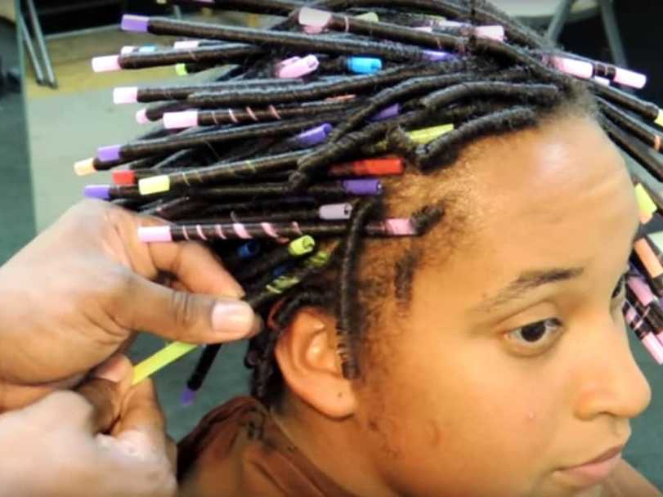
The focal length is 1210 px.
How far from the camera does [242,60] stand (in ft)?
3.45

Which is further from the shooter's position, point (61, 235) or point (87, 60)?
point (87, 60)

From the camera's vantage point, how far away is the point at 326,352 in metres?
1.01

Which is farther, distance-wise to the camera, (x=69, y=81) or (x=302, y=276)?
(x=69, y=81)

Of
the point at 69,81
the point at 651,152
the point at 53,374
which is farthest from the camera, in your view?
the point at 69,81

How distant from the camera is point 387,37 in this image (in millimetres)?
986

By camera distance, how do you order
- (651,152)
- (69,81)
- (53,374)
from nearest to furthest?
(53,374), (651,152), (69,81)

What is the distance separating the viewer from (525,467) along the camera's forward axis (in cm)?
98

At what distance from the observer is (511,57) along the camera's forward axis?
97 centimetres

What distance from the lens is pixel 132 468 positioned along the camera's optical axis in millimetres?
874

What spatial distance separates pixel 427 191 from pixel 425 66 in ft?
0.34

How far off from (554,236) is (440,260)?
3.6 inches

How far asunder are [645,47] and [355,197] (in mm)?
2956

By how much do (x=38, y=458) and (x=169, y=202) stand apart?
0.27 m

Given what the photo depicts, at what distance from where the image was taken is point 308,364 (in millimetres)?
1022

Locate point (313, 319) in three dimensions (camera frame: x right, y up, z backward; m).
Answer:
(-0.01, -0.06, -1.01)

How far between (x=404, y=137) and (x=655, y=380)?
161 cm

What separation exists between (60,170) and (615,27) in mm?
1578

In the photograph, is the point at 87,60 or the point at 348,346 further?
the point at 87,60

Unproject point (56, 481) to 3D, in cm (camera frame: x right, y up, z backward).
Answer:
(-19, -16, -82)

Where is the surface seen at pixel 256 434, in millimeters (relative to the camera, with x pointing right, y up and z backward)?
(-67, -166, -1085)

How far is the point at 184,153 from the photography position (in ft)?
3.35

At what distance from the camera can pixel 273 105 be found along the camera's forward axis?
3.18 feet
